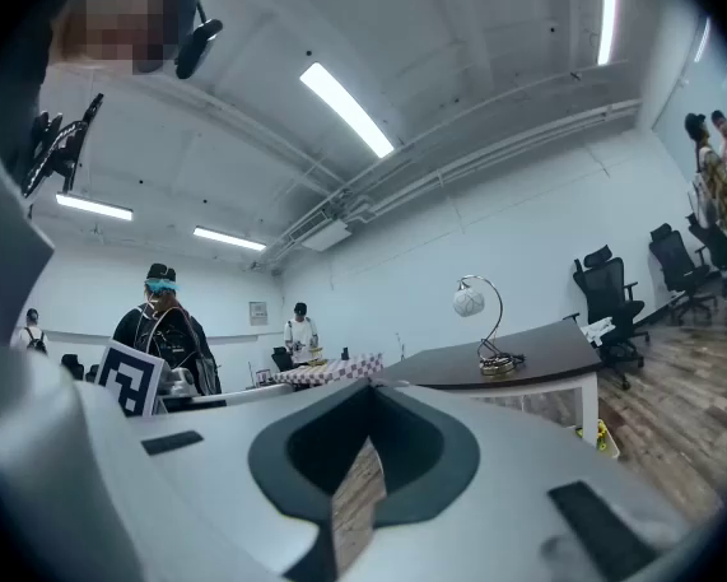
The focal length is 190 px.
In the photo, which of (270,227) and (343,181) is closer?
(343,181)

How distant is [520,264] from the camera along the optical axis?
1984mm

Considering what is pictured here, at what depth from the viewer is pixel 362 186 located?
9.139 feet

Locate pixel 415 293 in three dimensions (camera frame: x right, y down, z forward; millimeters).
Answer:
(784, 41, 2808)

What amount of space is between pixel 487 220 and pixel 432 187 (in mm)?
886

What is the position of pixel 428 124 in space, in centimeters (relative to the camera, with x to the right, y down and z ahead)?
(91.2, -236.4, 208.4)

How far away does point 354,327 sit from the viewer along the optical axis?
3.419 meters

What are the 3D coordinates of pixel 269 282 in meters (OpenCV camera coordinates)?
(-2.383, -0.213, 4.564)

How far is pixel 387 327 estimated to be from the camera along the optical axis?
9.978ft

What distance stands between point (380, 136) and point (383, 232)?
5.615 ft

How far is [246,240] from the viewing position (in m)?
2.801

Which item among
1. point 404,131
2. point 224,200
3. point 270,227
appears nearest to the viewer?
point 404,131

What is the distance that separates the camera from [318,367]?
2.047m

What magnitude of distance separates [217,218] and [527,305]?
16.016 feet

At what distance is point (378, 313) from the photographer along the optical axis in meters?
3.152

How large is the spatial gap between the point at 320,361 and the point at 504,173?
142.61 inches

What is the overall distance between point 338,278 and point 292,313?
171.0 cm

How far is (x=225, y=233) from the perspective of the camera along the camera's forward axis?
248.9 centimetres

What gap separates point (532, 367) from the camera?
1.661 feet

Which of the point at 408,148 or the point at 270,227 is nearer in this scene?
the point at 408,148

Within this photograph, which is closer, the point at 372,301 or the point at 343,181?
the point at 343,181

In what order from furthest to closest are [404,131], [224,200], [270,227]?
[270,227]
[224,200]
[404,131]

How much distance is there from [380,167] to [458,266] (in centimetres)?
197.0
